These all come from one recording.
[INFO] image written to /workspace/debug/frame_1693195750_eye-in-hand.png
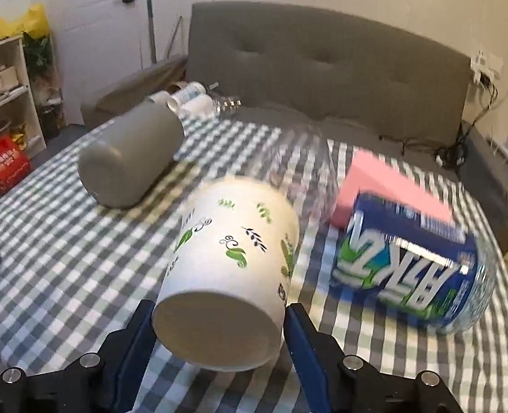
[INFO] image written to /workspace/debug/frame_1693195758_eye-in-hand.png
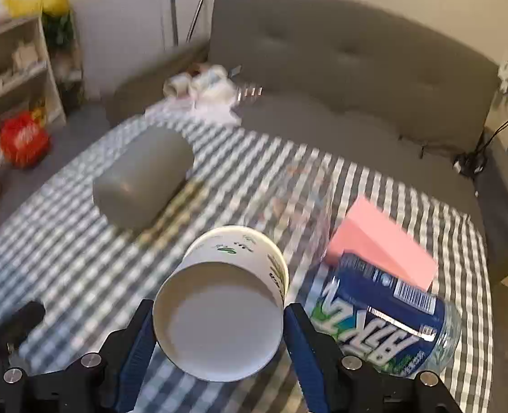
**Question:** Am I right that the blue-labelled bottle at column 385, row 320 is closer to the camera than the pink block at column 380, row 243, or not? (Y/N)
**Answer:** Y

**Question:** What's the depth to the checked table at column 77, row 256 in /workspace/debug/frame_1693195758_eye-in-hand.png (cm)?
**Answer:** 23.1

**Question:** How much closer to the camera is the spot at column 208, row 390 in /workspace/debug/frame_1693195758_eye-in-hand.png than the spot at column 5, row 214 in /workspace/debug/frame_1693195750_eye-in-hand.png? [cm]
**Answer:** 4.7

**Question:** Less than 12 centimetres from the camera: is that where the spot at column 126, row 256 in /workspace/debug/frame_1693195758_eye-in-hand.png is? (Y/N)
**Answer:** N

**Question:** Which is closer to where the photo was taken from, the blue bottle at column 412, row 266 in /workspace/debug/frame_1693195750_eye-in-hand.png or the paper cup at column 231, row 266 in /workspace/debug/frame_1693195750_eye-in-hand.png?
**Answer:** paper cup

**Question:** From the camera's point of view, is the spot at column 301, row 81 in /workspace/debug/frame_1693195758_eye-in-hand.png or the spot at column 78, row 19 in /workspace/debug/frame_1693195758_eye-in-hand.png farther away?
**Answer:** spot at column 78, row 19 in /workspace/debug/frame_1693195758_eye-in-hand.png

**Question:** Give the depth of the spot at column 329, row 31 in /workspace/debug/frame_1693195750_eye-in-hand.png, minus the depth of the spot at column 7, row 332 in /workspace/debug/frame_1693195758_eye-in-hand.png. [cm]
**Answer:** 78.2

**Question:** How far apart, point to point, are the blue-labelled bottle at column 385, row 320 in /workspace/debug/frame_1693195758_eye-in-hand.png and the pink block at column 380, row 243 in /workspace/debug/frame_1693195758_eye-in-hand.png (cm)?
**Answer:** 7.1

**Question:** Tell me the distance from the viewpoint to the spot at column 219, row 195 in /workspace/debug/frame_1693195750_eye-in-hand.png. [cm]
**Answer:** 13.7

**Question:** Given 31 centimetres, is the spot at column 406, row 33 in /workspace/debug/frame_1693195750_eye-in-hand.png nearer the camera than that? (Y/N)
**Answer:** N

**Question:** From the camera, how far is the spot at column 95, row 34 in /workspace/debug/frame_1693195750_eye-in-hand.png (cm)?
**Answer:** 122.0

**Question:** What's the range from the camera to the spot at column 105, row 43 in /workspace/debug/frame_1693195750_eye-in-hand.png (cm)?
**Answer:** 124.6

